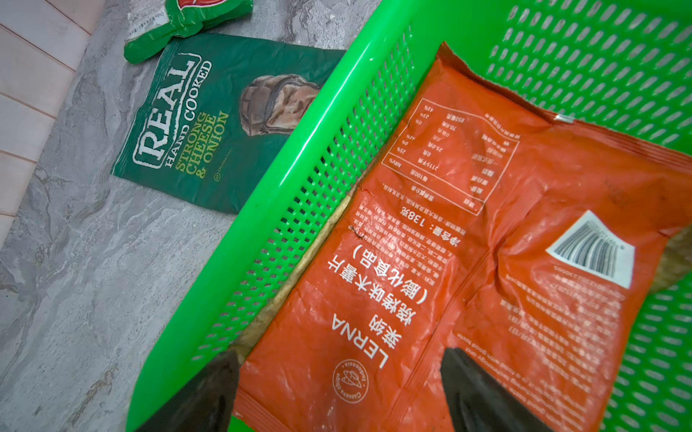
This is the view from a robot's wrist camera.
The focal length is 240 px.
Which is closer to the gripper's fingertips, the green basket located at (594, 59) or the orange-red chip bag located at (493, 246)?
Answer:
the orange-red chip bag
How should I move — left/right, up/down — so the gripper aims at the dark green bag located at (234, 90)?
Answer:
left by 0.114 m, up by 0.087 m
From this vantage point, how far off is the dark green bag located at (234, 90)?
Answer:
approx. 0.262 m
